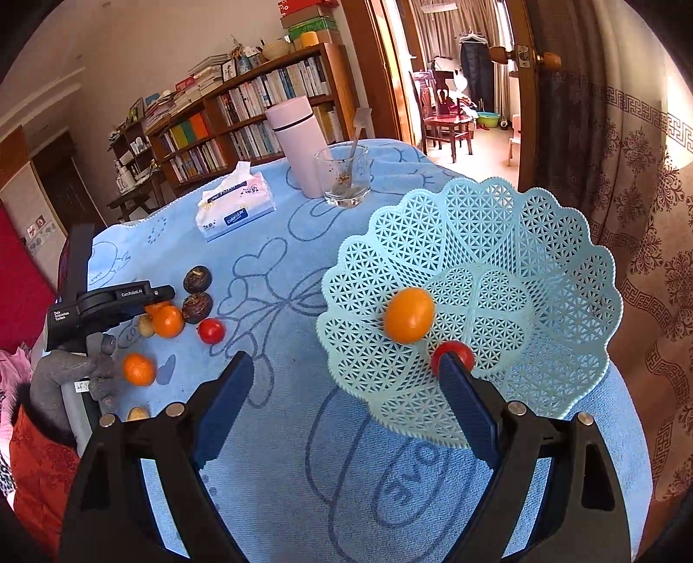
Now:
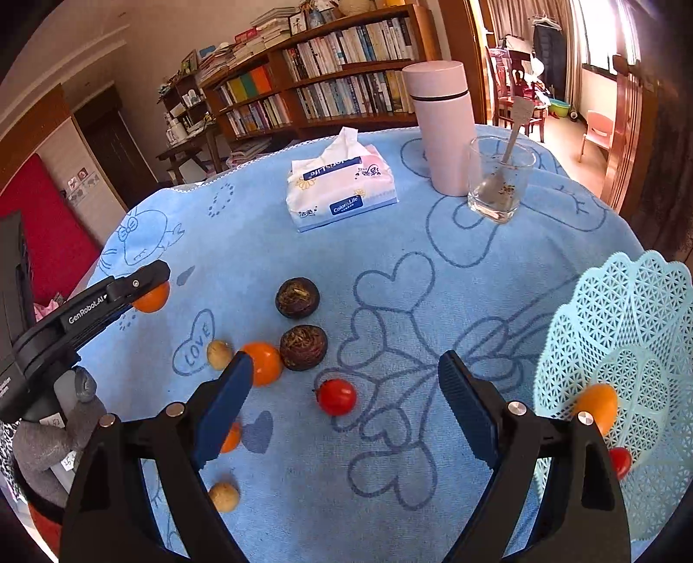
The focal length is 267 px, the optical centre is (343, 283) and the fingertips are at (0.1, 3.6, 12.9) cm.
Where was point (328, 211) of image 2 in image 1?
[223, 223]
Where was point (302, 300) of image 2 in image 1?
[197, 278]
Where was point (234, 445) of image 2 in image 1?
[150, 381]
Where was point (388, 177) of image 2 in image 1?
[264, 192]
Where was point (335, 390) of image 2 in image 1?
[209, 326]
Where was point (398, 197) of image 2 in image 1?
[275, 206]
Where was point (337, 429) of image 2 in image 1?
[212, 355]
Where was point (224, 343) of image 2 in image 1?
[149, 316]
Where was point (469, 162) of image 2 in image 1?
[319, 169]
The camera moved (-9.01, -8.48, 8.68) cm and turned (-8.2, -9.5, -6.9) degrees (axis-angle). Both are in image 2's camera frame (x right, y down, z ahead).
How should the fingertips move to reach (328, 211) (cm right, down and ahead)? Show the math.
In image 1: (223, 223)
Lens distortion: too large to triangulate
Depth ≈ 29.9 cm
Right of the camera ≈ -1.8 cm
Down from the camera ≈ -8.3 cm
From the fingertips = (right, down, depth) - fingertips = (-1.8, -8.3, 29.9) - (0.1, 3.6, 12.9) = (-1.9, -11.9, 17.0) cm
Between the fingers? no
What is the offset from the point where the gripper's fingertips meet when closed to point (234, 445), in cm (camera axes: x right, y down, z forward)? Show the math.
In image 1: (150, 381)
Lens distortion: too large to triangulate
Depth ≈ 17.1 cm
Right of the camera ≈ -8.7 cm
Down from the camera ≈ 12.9 cm
From the fingertips = (right, down, depth) - fingertips = (-8.7, 12.9, 17.1) - (0.1, 3.6, 12.9) = (-8.8, 9.3, 4.2) cm
Between the fingers? no
